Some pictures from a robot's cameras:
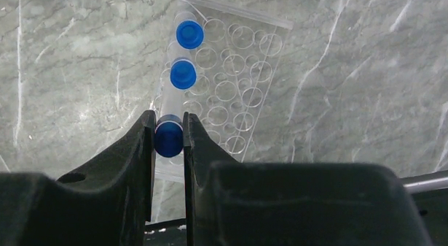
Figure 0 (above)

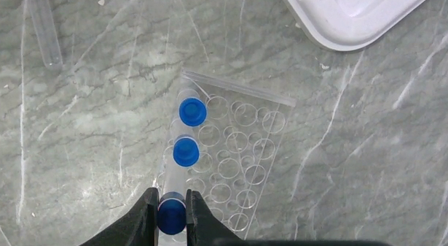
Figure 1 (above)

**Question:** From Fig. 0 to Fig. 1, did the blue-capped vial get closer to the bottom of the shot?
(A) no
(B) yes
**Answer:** B

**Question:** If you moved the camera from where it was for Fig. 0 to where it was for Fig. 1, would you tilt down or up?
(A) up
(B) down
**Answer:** A

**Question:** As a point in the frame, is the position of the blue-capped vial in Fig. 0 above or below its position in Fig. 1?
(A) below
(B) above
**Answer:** B

